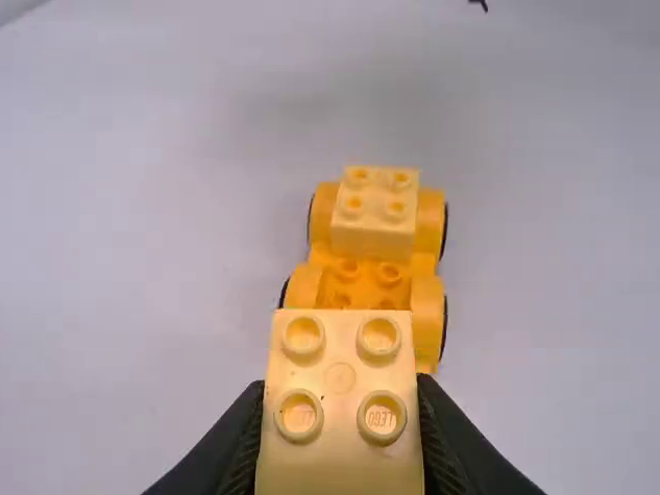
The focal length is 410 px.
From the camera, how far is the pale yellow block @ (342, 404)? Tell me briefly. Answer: Somewhere near 83 millimetres.
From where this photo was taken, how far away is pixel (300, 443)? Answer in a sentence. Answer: Pixel (300, 443) sits about 79 millimetres away.
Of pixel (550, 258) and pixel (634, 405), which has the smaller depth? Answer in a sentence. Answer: The closer one is pixel (634, 405).
